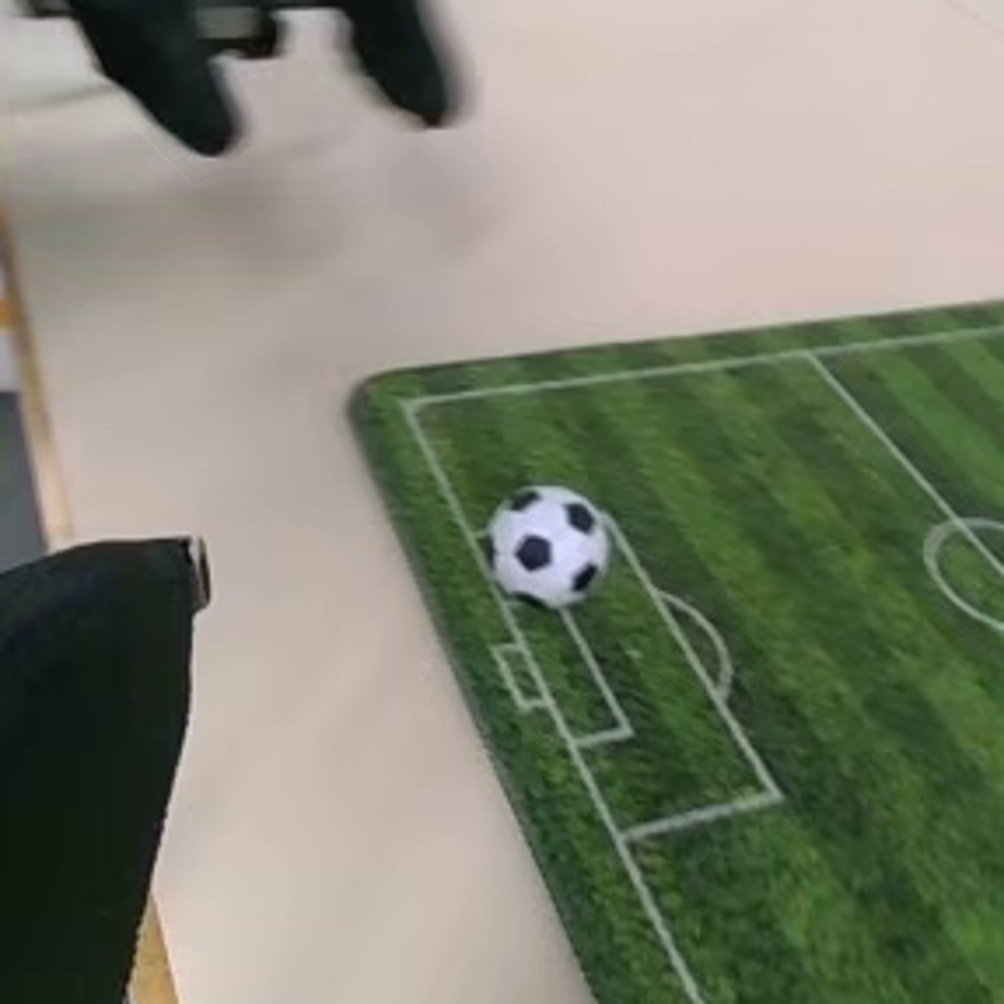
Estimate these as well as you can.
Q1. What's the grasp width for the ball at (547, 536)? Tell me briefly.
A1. 0.9 inches

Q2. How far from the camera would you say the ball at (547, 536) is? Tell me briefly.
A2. 10.1 inches.

